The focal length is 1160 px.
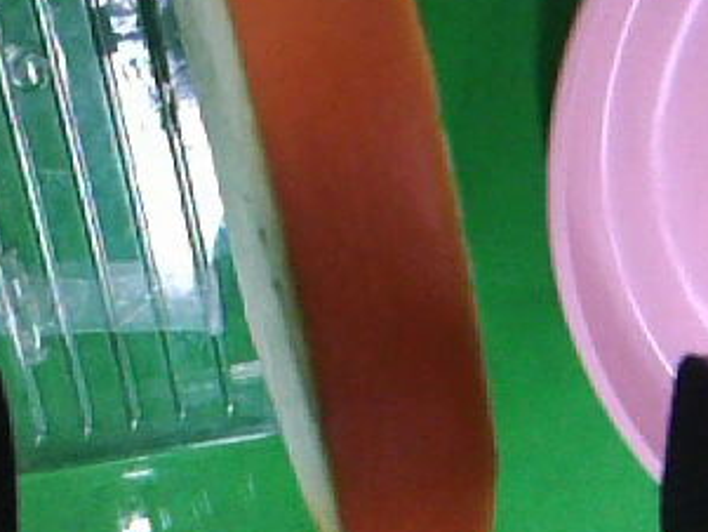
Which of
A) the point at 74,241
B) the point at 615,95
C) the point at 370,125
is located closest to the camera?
the point at 370,125

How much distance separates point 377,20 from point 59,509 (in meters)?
0.20

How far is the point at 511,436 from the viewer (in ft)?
0.90

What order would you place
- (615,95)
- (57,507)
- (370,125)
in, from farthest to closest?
1. (57,507)
2. (615,95)
3. (370,125)

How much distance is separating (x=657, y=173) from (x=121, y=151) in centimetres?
11.4

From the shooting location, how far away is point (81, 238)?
255 mm

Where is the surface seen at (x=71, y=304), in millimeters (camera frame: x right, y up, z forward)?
(-63, -8, 260)

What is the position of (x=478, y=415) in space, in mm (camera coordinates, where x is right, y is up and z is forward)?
(13, -16, 125)

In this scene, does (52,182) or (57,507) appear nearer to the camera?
(52,182)

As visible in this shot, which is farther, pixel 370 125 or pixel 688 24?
pixel 688 24

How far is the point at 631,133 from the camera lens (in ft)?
0.79

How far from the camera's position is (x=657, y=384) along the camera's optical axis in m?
0.25

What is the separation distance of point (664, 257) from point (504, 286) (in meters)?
0.04

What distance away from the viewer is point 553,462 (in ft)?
0.91

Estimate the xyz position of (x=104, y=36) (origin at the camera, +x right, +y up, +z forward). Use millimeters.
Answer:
(-52, 48, 240)

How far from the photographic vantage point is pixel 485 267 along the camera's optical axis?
0.857 feet

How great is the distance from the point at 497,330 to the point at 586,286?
0.04m

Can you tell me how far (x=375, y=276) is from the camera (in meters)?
0.11

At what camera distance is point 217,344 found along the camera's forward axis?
265 mm

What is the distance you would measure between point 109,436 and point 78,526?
0.02m

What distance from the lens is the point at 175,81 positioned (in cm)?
24.3

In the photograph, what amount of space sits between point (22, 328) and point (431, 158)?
0.554ft

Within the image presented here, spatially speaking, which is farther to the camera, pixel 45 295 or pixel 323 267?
pixel 45 295
